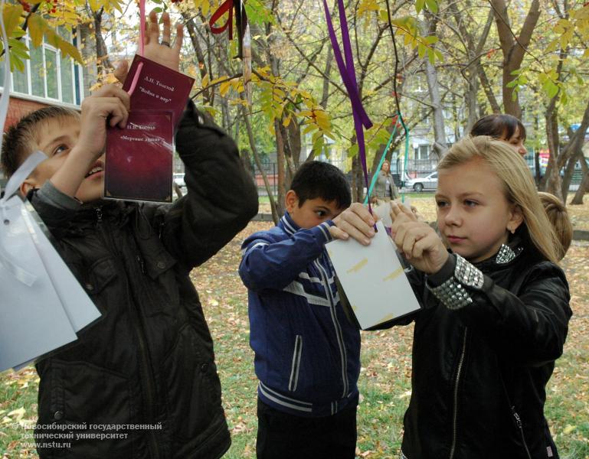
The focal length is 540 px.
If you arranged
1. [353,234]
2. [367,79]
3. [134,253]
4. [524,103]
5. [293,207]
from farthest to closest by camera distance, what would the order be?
[524,103]
[367,79]
[293,207]
[134,253]
[353,234]

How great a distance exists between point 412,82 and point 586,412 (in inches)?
383

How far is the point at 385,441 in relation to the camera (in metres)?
3.43

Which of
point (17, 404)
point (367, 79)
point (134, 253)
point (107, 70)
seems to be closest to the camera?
point (134, 253)

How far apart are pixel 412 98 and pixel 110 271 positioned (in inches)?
223

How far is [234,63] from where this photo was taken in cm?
864

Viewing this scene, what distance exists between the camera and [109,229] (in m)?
1.47

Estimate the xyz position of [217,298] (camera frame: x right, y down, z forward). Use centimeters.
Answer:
(-102, 92, 721)

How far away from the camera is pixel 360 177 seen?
28.0 feet

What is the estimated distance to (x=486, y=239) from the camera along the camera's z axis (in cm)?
150

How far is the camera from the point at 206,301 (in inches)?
280

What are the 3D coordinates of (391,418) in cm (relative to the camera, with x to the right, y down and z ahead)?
(67, 130, 374)

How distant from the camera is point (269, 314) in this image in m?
2.06

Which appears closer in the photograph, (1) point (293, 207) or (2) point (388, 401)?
(1) point (293, 207)

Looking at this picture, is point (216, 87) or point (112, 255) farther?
point (216, 87)

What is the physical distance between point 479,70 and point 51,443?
8975 millimetres

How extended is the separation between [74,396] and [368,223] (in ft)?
2.69

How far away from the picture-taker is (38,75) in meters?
12.8

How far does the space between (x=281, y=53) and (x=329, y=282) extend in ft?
16.6

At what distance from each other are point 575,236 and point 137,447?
1219cm

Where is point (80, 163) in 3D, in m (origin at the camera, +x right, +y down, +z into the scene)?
(-0.49, -0.15, 1.24)

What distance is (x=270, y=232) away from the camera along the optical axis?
2.18 m

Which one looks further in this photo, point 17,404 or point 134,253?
point 17,404
